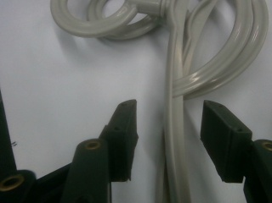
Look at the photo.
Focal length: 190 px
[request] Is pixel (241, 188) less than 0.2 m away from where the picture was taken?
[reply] Yes.
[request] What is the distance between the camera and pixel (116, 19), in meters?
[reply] That's 0.119 m.
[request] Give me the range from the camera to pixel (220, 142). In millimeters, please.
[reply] Maybe 74 mm.
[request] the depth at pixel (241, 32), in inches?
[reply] Its depth is about 4.4 in.
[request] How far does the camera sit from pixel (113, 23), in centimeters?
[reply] Roughly 12.0 cm.
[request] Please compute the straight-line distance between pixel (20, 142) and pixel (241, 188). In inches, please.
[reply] 5.4 in
